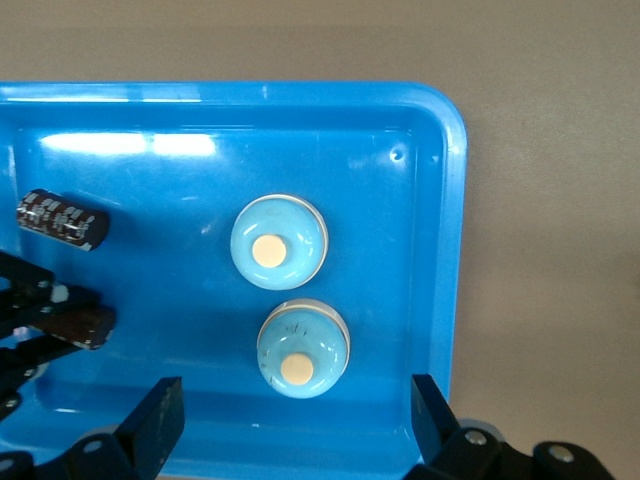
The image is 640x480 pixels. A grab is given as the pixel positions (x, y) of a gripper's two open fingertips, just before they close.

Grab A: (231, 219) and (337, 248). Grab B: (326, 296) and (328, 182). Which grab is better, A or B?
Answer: A

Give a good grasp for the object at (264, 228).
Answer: [[242, 188], [321, 289]]

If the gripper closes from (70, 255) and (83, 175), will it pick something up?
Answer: No

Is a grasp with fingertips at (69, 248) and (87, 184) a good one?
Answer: No

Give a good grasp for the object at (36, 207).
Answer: [[21, 190], [134, 245]]

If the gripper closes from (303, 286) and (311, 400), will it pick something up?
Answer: Yes

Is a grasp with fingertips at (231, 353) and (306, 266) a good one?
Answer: No

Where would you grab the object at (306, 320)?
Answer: [[246, 324], [364, 361]]

